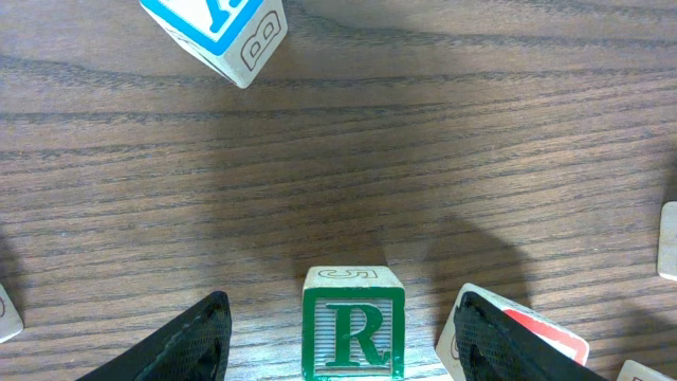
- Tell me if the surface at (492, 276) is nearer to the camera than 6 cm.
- No.
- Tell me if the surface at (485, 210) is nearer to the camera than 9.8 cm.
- No.
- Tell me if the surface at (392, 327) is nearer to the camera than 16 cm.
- Yes.
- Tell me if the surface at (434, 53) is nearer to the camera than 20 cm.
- Yes.
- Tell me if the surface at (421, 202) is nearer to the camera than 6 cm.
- No.
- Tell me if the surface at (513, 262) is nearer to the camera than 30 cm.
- Yes.
